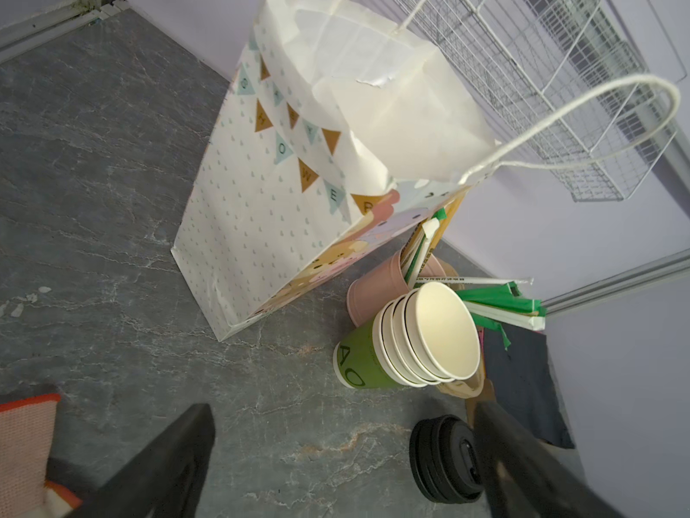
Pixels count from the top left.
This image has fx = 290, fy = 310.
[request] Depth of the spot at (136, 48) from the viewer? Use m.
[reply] about 0.41 m
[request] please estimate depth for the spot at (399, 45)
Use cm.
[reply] about 25 cm
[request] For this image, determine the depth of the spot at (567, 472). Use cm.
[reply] about 7 cm
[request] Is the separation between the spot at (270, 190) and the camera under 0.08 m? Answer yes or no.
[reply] no
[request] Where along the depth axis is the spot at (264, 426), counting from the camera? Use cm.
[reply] about 30 cm
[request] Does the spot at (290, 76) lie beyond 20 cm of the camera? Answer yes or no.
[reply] no
